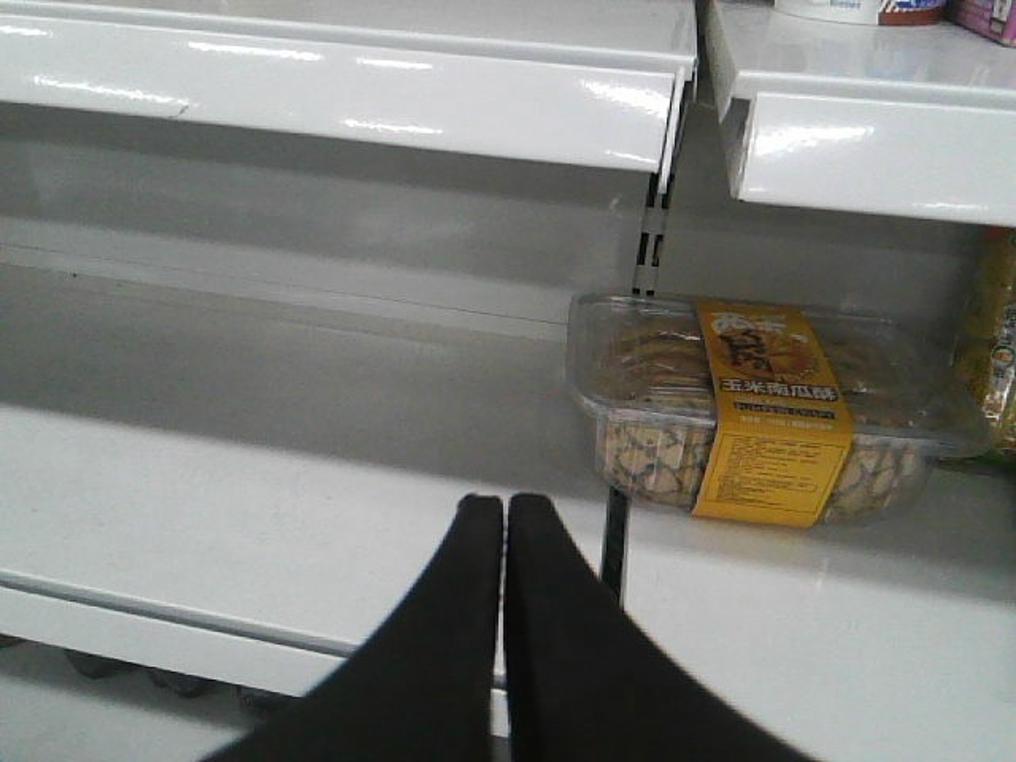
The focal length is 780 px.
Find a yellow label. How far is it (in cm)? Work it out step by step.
Position in the image: (785, 429)
Endpoints: (719, 412), (849, 415)
Size in pixels = √((849 − 719)² + (415 − 412)²) = 130 px
Actual size ≈ 7.2 cm
Depth = focal length × actual size ÷ size in pixels = 780 × 7.2 ÷ 130 = 43.2 cm
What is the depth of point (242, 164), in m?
0.665
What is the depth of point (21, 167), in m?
0.720
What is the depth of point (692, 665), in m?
0.405
